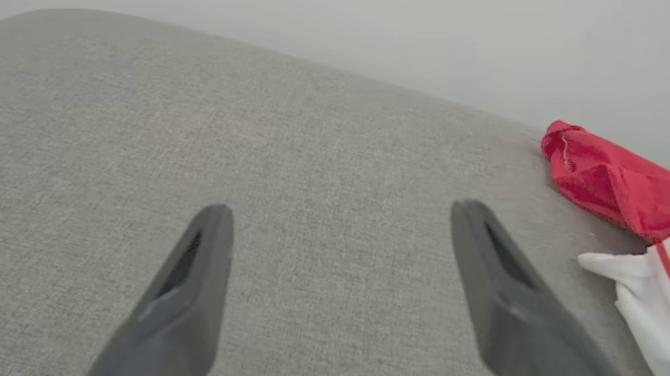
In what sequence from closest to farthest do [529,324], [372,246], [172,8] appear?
[529,324] → [372,246] → [172,8]

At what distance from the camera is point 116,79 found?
0.361m

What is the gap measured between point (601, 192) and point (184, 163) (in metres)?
0.244

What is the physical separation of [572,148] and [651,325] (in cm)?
14.5

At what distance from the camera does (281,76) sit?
40.1cm

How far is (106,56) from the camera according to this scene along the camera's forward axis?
1.255ft

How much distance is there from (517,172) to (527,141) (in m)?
0.048

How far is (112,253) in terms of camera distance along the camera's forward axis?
247 millimetres

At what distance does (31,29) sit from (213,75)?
144mm

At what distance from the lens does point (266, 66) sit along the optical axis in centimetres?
41.2

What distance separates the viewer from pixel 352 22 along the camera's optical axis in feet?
1.874

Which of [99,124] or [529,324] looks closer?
[529,324]

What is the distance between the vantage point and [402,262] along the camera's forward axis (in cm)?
27.1

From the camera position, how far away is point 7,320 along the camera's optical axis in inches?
8.54

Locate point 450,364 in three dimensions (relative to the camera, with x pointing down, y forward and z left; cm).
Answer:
(7.3, 23.4, -4.8)

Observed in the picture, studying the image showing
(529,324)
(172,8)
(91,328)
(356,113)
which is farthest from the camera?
(172,8)

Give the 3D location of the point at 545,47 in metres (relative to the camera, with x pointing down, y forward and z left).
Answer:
(-0.152, 0.576, -0.227)

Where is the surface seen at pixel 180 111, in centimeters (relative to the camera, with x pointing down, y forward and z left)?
(-4.9, 34.5, 9.8)

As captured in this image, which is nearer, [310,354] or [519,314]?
[519,314]

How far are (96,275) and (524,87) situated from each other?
505 mm

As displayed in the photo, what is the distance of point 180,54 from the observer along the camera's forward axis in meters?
0.403

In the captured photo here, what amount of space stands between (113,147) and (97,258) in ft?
0.269

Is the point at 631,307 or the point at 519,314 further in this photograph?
the point at 631,307
